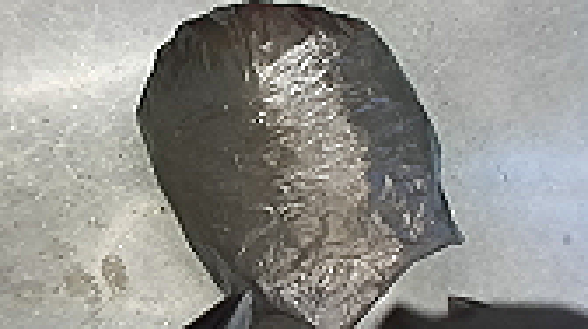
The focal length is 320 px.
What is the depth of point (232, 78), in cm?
26.8
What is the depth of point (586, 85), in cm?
75.8
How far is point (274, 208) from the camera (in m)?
0.27
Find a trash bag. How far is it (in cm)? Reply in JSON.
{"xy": [281, 159], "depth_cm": 26.8}
